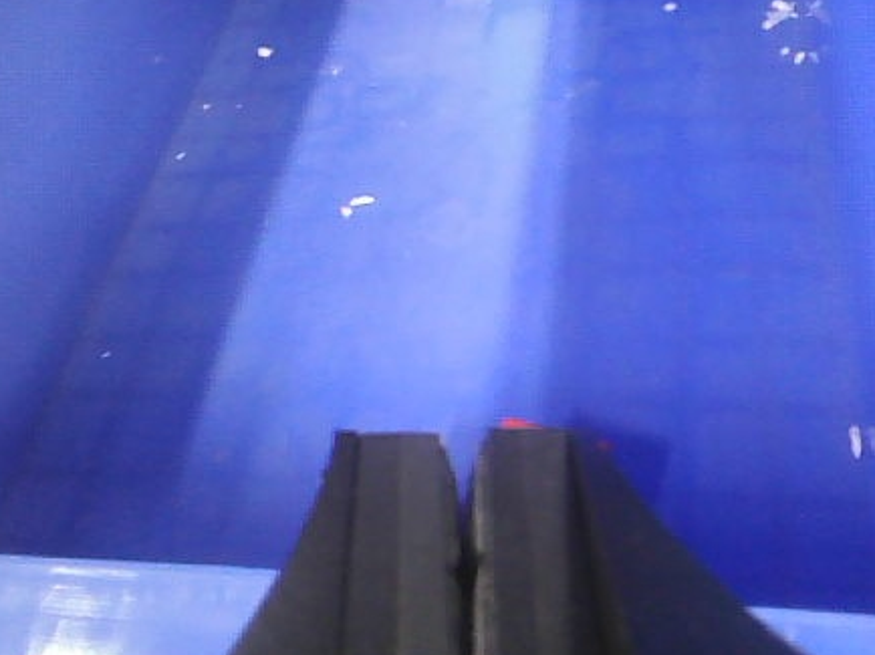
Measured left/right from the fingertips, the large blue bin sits 9.4 cm right.
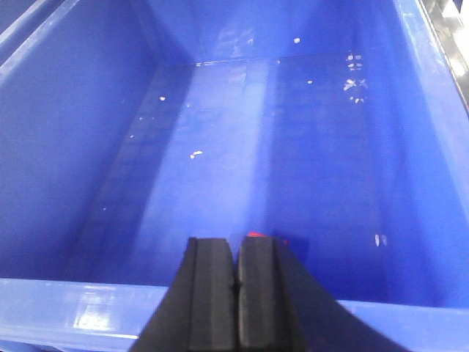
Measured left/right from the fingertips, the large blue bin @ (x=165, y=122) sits 9.2 cm left.
